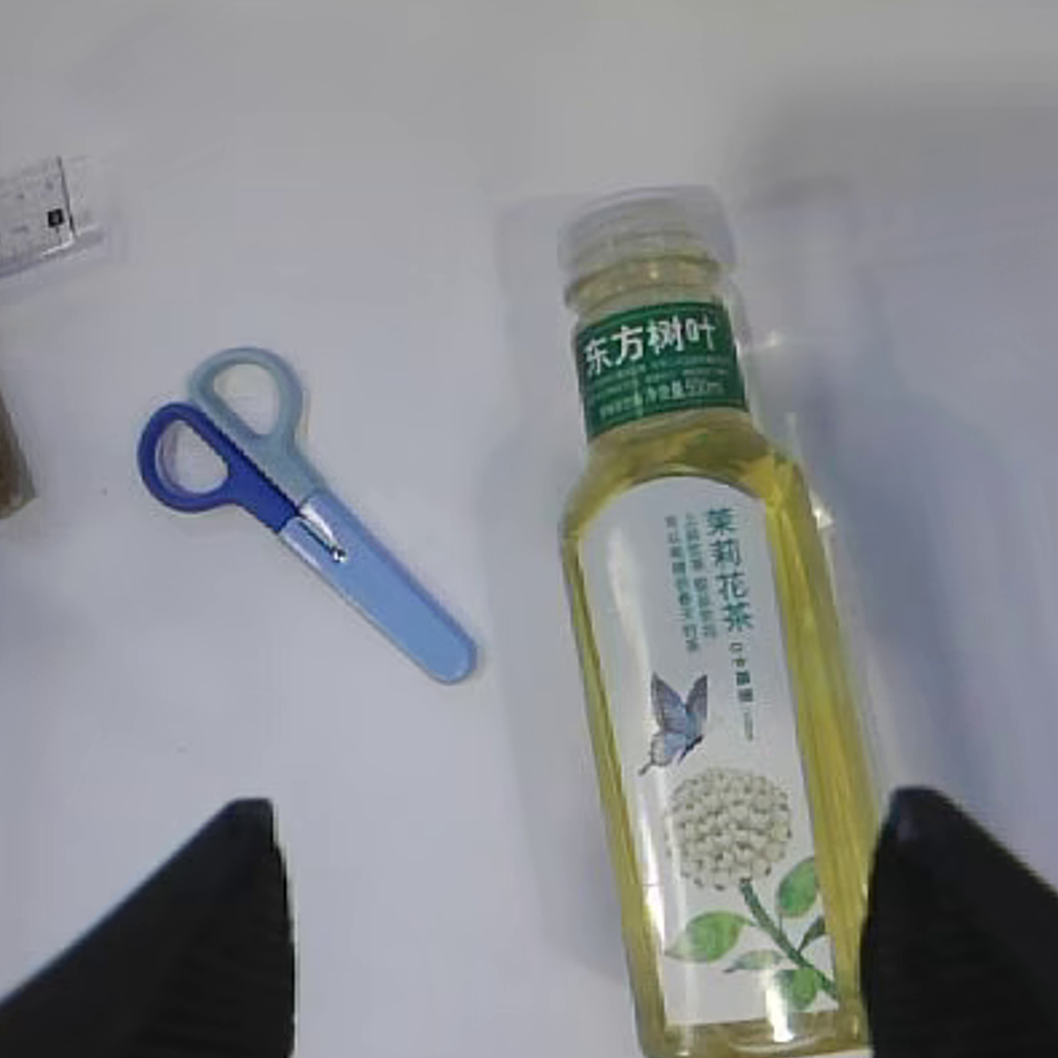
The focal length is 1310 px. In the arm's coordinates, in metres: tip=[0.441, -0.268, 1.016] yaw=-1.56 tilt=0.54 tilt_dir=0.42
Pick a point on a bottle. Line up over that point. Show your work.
Bottle: pixel (711, 721)
Spot straight below the gripper: (735, 723)
Error right in the picture ≈ -0.006 m
Error up in the picture ≈ 0.000 m
Picture right, in the arm's axes = (cos(yaw), sin(yaw)) = (cos(-1.56), sin(-1.56)) = (0.011, -1.000)
Picture up, in the arm's axes = (-sin(yaw), cos(yaw)) = (1.000, 0.011)
Move = error right · picture right + error up · picture up = -0.006 · (0.011, -1.000) + 0.000 · (1.000, 0.011) = (0.000, 0.006) m
Goal = tip + move = (0.441, -0.268) + (0.000, 0.006) = (0.441, -0.262) m
Distance to move = √(0.000² + 0.006²) = 0.006 m
Lined up already (within 0.02 m)? 0.006 < 0.02, so yes
